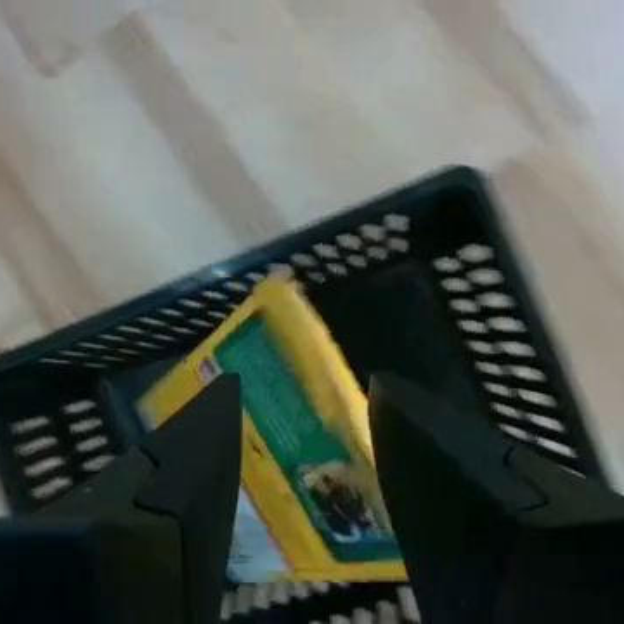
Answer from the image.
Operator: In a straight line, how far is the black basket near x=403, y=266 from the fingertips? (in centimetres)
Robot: approximately 9.2 centimeters
